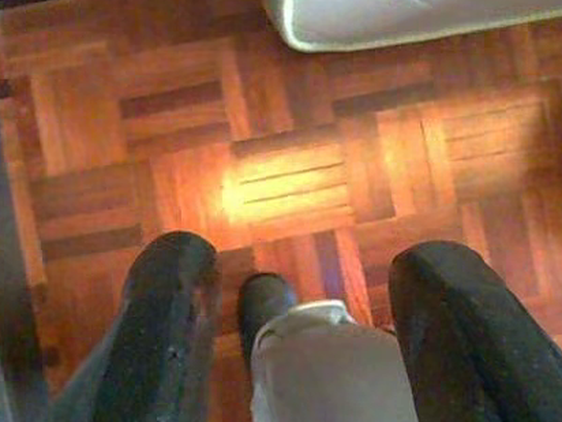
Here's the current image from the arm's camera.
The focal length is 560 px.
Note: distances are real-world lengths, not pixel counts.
How far off is point column 393, row 215 from point column 145, row 373? Roughly 622 mm
What depth does the camera see point column 145, row 373 at? Roughly 62 mm
How far is point column 393, row 215 from me, looking through this camera? Roughly 665 mm
Which is nearer to the camera, would you say: point column 11, row 73 or point column 353, row 6? Point column 353, row 6
How far away does point column 538, row 38 sit from the point where this was shot? Roughly 665 mm
Find the depth of point column 489, row 309. Roughly 75 mm
How far is point column 538, row 38 to point column 489, row 309? Roughly 686 mm
Find the depth of point column 229, row 261. Roughly 657 mm
